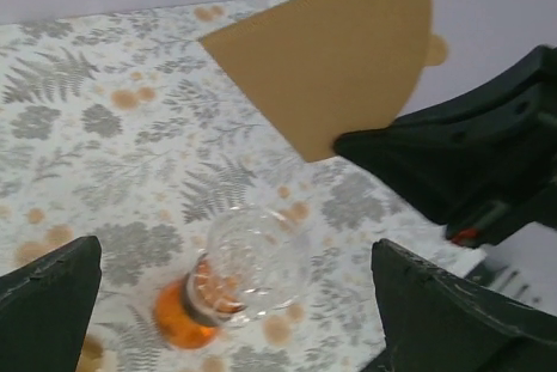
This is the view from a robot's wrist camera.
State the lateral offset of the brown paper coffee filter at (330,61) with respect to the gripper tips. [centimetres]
right: 4.6 centimetres
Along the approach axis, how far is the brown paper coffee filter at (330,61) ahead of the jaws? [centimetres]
approximately 11.2 centimetres
